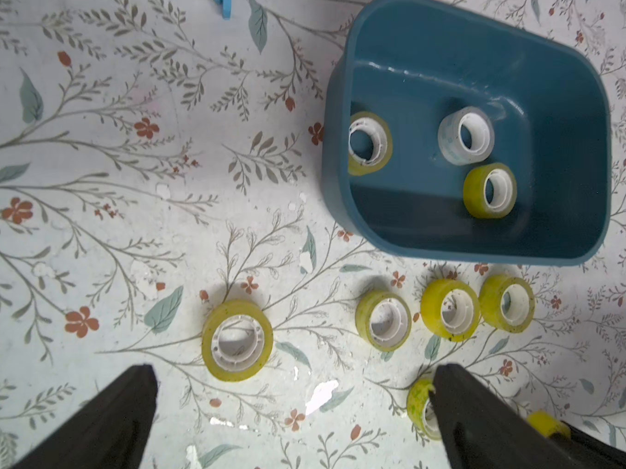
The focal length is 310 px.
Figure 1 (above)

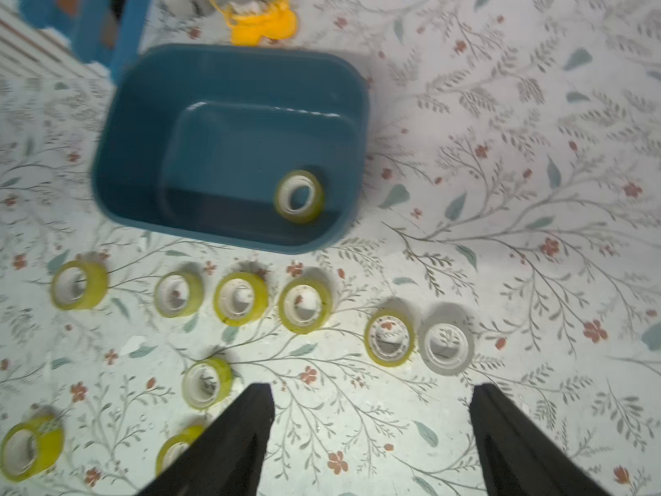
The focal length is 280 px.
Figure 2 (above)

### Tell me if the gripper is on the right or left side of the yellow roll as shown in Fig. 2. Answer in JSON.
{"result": "right"}

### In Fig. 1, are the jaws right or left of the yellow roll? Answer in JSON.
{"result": "left"}

